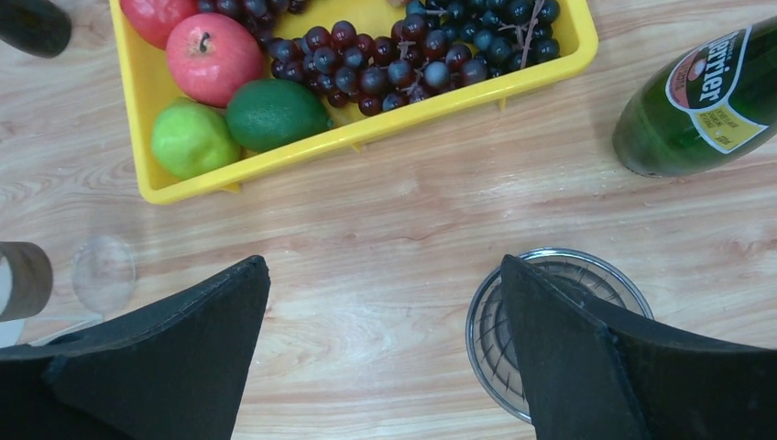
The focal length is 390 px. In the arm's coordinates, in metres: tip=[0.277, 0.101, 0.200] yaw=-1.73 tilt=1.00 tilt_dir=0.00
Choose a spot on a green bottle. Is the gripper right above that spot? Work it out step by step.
Green bottle: pixel (700, 115)
Spot straight below the gripper: (433, 260)
Error right in the picture ≈ 0.149 m
Error up in the picture ≈ 0.073 m
Picture right, in the arm's axes = (cos(yaw), sin(yaw)) = (cos(-1.73), sin(-1.73)) = (-0.159, -0.987)
Picture up, in the arm's axes = (-sin(yaw), cos(yaw)) = (0.987, -0.159)
Move = error right * picture right + error up * picture up = 0.149 * (-0.159, -0.987) + 0.073 * (0.987, -0.159) = (0.048, -0.159) m
Target = tip + move = (0.277, 0.101) + (0.048, -0.159) = (0.325, -0.058) m
Length of the move = sqrt(0.048^2 + (-0.159)^2) = 0.166 m
Lined up (within 0.02 m)? 0.166 >= 0.02, so no
